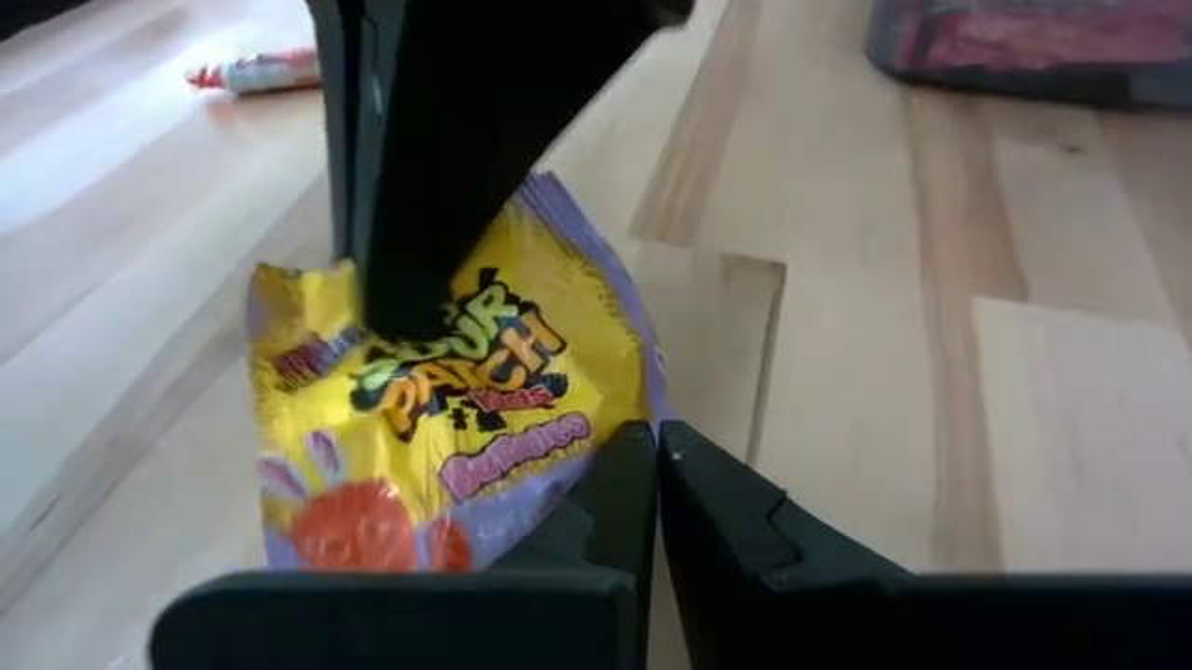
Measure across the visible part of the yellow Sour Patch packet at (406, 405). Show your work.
Actual size ~ 6.9 cm
Opposite edges: (261, 453), (647, 326)
Size in the image = sqrt((647 - 261)**2 + (453 - 326)**2) = 406 px
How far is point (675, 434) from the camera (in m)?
0.098
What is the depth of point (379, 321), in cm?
10.5
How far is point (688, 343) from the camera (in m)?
0.139
